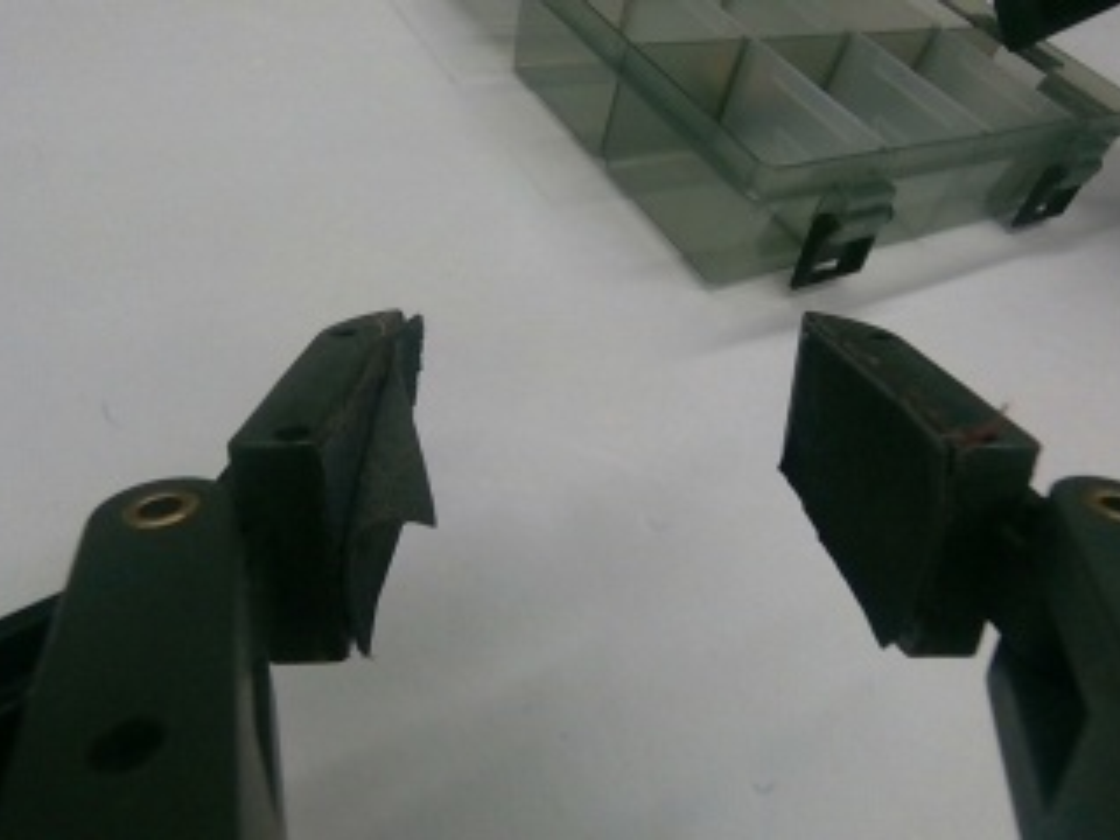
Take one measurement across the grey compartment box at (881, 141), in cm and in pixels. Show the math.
Real size ≈ 18.7 cm
Endpoints: (582, 141), (1111, 141)
Size in the image = 1111 − 582 = 529 px
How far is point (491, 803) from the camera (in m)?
0.12
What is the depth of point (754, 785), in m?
0.14
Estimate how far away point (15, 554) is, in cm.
13.2
